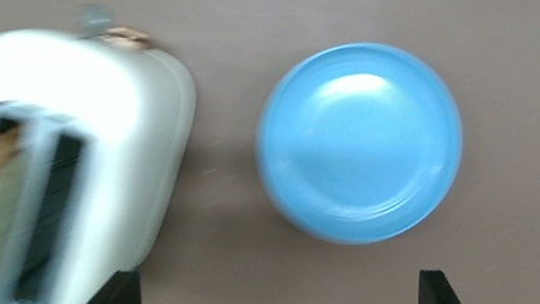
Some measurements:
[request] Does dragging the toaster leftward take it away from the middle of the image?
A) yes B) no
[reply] A
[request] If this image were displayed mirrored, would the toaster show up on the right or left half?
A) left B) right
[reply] B
